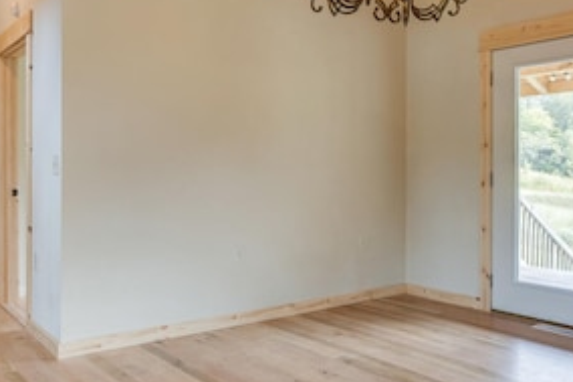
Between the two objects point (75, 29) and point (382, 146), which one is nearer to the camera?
point (75, 29)

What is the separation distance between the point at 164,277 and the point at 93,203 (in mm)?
685

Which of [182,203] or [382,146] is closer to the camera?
[182,203]

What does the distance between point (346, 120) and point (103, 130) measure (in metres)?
2.00

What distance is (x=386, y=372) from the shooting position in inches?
130

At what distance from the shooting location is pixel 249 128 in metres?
4.29

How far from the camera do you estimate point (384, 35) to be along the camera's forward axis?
5.06 meters

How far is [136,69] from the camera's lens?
3.76 m

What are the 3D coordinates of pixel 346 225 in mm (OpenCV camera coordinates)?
(487, 276, 4882)

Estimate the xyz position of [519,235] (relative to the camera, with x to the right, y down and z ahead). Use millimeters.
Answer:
(1719, 324, 4397)

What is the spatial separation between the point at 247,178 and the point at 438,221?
1726 millimetres

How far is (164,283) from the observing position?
395cm

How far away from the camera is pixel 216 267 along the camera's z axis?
418cm

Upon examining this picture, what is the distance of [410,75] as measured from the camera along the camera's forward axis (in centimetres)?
519

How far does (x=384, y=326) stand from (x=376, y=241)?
99 cm

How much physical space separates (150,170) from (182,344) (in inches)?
44.2

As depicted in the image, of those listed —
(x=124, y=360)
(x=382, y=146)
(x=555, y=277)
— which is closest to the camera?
(x=124, y=360)

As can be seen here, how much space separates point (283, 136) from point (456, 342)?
1.88 meters

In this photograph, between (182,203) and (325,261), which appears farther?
(325,261)

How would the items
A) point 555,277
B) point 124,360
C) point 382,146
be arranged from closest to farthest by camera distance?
1. point 124,360
2. point 555,277
3. point 382,146

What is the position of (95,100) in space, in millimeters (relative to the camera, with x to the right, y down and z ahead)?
(-1152, -552, 3622)

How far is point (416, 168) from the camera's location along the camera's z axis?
203 inches

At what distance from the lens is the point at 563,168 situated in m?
4.14
